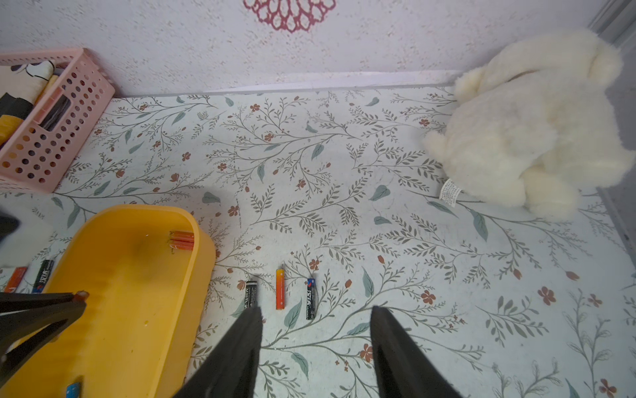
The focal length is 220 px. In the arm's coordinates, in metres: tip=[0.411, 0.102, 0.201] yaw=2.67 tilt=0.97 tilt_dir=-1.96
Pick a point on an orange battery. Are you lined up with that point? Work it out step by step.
Orange battery: at (279, 271)
Where the gripper would land if lowered straight down: (334, 324)
Gap right in the image ~ -0.068 m
Gap up in the image ~ 0.054 m
Image right, in the arm's axes = (cos(yaw), sin(yaw)) = (cos(2.67), sin(2.67)) = (-0.891, 0.454)
Image up, in the arm's axes = (-sin(yaw), cos(yaw)) = (-0.454, -0.891)
Move = gap right * image right + gap up * image up = -0.068 * (-0.891, 0.454) + 0.054 * (-0.454, -0.891) = (0.036, -0.079) m
Goal = tip + move = (0.411, 0.102) + (0.036, -0.079) = (0.447, 0.023) m
Distance to move = sqrt(0.036**2 + (-0.079)**2) = 0.087 m
Lined up (within 0.02 m)? 0.087 >= 0.02, so no
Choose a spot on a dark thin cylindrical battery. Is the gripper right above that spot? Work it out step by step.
Dark thin cylindrical battery: at (250, 285)
Where the gripper would land if lowered straight down: (334, 324)
Gap right in the image ~ -0.103 m
Gap up in the image ~ 0.039 m
Image right, in the arm's axes = (cos(yaw), sin(yaw)) = (cos(2.67), sin(2.67)) = (-0.891, 0.454)
Image up, in the arm's axes = (-sin(yaw), cos(yaw)) = (-0.454, -0.891)
Move = gap right * image right + gap up * image up = -0.103 * (-0.891, 0.454) + 0.039 * (-0.454, -0.891) = (0.074, -0.082) m
Goal = tip + move = (0.411, 0.102) + (0.074, -0.082) = (0.485, 0.020) m
Distance to move = sqrt(0.074**2 + (-0.082)**2) = 0.110 m
Lined up (within 0.02 m)? 0.110 >= 0.02, so no
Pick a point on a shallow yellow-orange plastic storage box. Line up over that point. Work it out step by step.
Shallow yellow-orange plastic storage box: at (124, 349)
Where the gripper would land if lowered straight down: (334, 324)
Gap right in the image ~ -0.254 m
Gap up in the image ~ -0.028 m
Image right, in the arm's axes = (cos(yaw), sin(yaw)) = (cos(2.67), sin(2.67)) = (-0.891, 0.454)
Image up, in the arm's axes = (-sin(yaw), cos(yaw)) = (-0.454, -0.891)
Move = gap right * image right + gap up * image up = -0.254 * (-0.891, 0.454) + (-0.028) * (-0.454, -0.891) = (0.239, -0.090) m
Goal = tip + move = (0.411, 0.102) + (0.239, -0.090) = (0.650, 0.012) m
Distance to move = sqrt(0.239**2 + (-0.090)**2) = 0.255 m
Already lined up (within 0.02 m)? 0.255 >= 0.02, so no
